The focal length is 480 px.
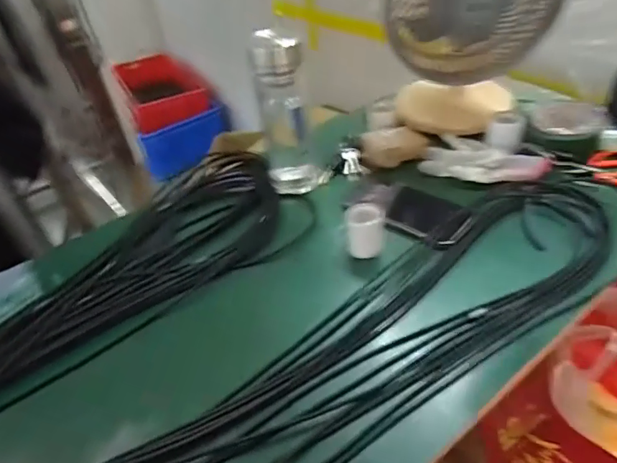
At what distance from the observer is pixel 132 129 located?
1203mm

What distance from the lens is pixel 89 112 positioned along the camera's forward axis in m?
1.087

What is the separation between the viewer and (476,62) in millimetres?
697

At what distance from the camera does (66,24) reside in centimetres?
99.7

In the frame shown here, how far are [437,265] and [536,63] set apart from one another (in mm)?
557

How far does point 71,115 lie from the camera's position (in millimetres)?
1065

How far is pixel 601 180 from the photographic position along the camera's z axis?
58.8 centimetres

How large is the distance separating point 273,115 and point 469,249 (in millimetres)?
300

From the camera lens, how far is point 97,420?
452 mm

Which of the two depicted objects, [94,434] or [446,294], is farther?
[446,294]

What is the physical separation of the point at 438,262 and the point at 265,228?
231 mm

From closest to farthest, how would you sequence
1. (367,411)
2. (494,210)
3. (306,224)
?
(367,411), (494,210), (306,224)

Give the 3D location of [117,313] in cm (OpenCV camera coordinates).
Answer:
(-20.9, 9.0, 54.0)

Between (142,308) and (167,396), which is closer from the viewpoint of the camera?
(167,396)

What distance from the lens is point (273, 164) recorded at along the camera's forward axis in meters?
0.676

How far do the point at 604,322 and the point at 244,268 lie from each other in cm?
57.3

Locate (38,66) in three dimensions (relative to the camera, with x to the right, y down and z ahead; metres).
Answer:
(-0.567, -0.348, 1.045)

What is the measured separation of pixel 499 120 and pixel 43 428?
643 mm

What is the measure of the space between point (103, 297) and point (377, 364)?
0.315m

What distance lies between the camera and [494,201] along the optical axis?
0.576 metres

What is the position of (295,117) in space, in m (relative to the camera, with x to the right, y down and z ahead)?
(-0.016, -0.141, 0.596)

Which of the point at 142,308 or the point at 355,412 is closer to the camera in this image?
the point at 355,412

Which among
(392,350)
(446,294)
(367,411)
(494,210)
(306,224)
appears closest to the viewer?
(367,411)
